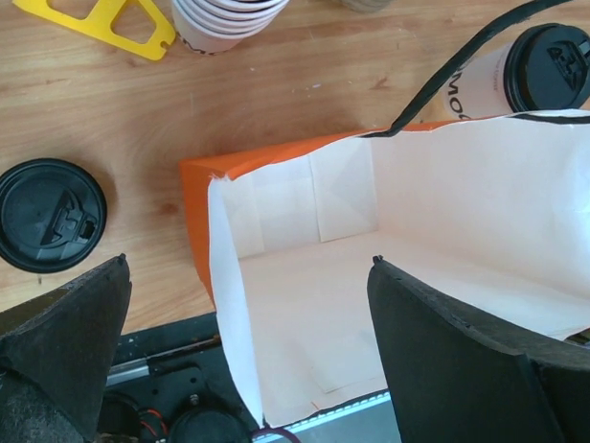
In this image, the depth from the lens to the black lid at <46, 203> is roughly 342 millimeters.
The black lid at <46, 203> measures 95 millimeters across.
